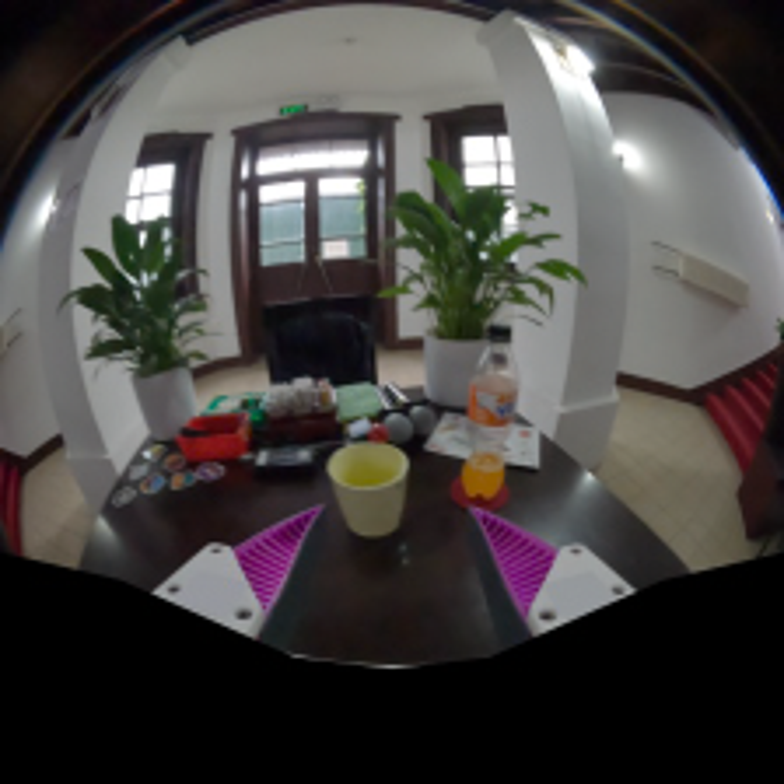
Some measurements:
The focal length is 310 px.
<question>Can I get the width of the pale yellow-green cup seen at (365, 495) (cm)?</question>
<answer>7.9 cm</answer>
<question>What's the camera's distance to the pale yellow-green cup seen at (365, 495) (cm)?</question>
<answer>31.8 cm</answer>
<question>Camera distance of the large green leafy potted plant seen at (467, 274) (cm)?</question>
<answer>63.1 cm</answer>
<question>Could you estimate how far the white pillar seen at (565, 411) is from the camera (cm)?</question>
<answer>118.1 cm</answer>
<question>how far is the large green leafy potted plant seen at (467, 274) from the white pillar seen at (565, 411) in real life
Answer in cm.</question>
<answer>87.3 cm</answer>
